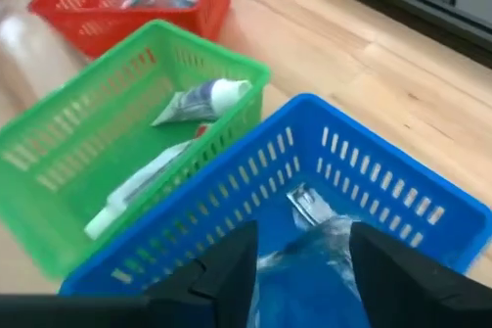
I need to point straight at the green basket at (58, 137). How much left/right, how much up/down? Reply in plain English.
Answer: Lining the jaws up with the green basket at (58, 137) requires a translation of 160 millimeters left and 7 millimeters up.
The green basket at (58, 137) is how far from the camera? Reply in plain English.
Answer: In camera coordinates, the green basket at (58, 137) has a depth of 212 millimeters.
